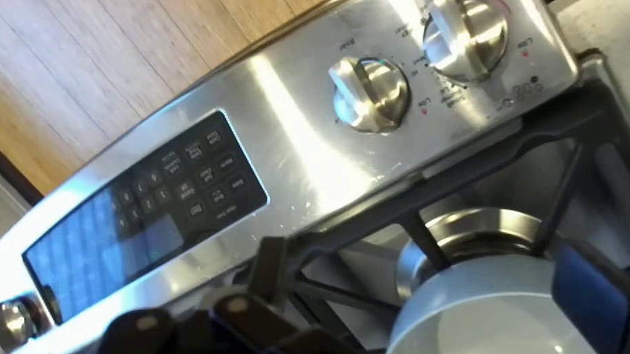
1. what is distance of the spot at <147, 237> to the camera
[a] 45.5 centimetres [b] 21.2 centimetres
[a] 45.5 centimetres
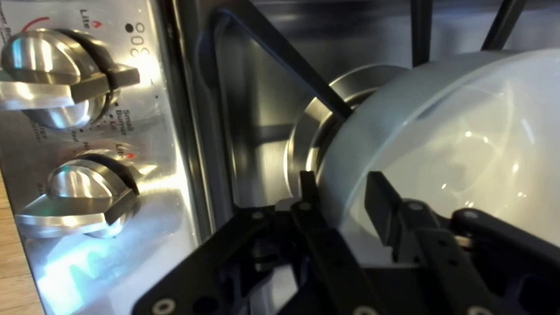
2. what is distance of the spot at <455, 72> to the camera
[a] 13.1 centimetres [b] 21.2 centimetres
[a] 13.1 centimetres
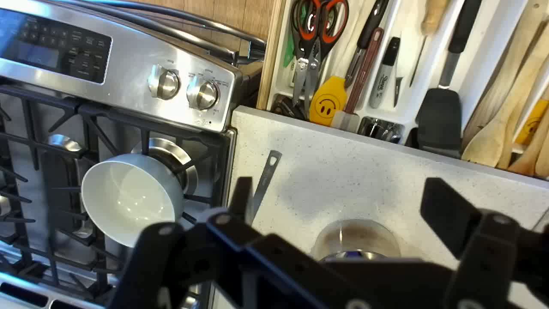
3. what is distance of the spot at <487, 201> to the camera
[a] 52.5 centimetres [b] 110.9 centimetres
[a] 52.5 centimetres
